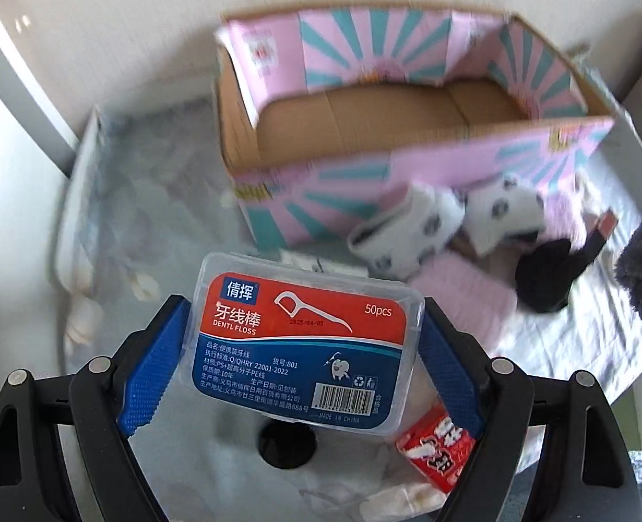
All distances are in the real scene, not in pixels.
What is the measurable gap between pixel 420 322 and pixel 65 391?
0.356 ft

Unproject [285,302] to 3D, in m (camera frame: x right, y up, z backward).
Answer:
(-0.011, -0.013, -0.099)

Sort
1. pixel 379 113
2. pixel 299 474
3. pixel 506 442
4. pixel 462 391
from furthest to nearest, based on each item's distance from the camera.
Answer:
pixel 379 113
pixel 299 474
pixel 462 391
pixel 506 442

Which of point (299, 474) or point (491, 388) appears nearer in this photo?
point (491, 388)

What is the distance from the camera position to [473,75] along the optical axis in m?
0.300

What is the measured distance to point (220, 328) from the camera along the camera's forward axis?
98mm

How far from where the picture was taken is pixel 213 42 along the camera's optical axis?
0.244 m

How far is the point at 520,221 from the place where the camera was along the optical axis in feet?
0.630

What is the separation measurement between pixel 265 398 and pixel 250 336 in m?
0.021

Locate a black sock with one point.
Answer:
[547,277]

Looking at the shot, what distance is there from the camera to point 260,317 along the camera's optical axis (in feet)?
0.322

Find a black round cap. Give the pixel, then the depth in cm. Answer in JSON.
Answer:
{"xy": [288, 444], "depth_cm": 18.9}

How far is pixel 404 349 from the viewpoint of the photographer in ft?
0.317

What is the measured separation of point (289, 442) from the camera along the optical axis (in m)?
0.190

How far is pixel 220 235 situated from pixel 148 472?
0.668 feet

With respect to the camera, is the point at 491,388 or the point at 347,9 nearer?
the point at 491,388

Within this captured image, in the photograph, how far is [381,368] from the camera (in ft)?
0.311

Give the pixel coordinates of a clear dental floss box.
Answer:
[304,344]

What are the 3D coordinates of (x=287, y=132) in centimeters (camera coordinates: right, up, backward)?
(-3.0, 11.7, -27.5)

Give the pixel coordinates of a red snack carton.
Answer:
(438, 447)

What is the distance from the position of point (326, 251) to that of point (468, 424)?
0.182 meters
